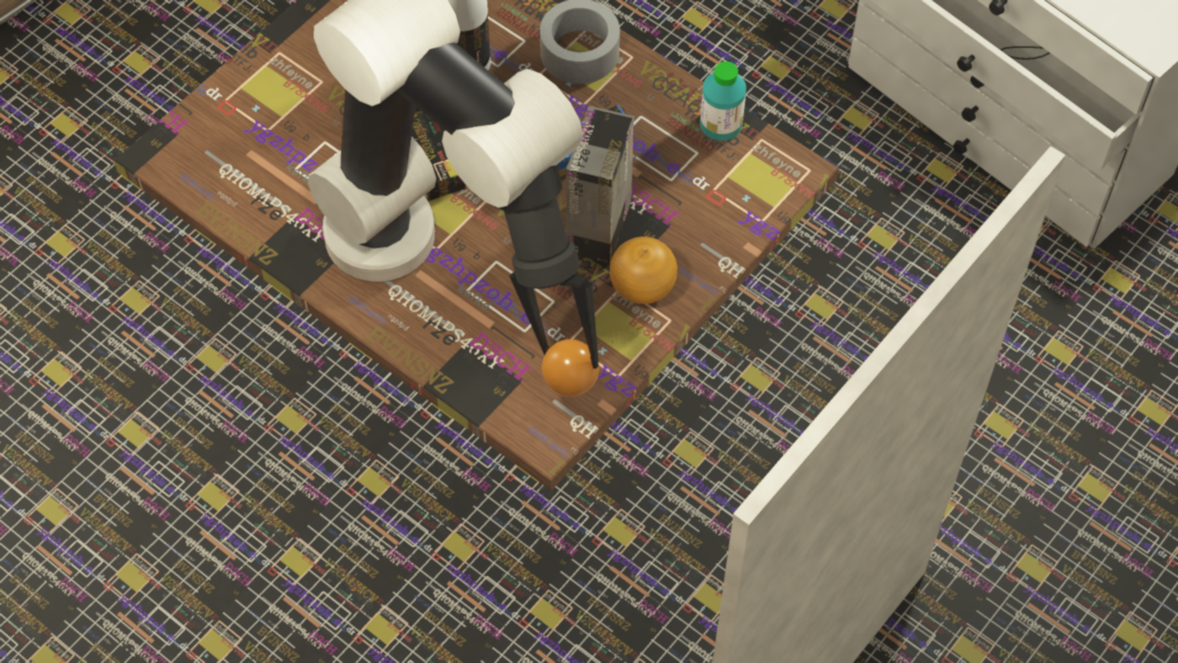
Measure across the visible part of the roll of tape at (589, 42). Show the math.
Physical size ≈ 10.4 cm
Endpoints: (540, 42), (618, 42)
Apparent size = 618 - 540 = 78 px
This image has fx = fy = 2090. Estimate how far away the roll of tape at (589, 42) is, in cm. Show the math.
Depth = focal length * physical size / apparent size = 2090 * 10.4 / 78 = 278.7 cm
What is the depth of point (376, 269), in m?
2.611
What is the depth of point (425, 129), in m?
2.716
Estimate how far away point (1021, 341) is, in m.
3.639
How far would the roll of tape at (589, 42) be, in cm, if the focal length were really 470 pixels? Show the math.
Depth = focal length * physical size / apparent size = 470 * 10.4 / 78 = 62.7 cm
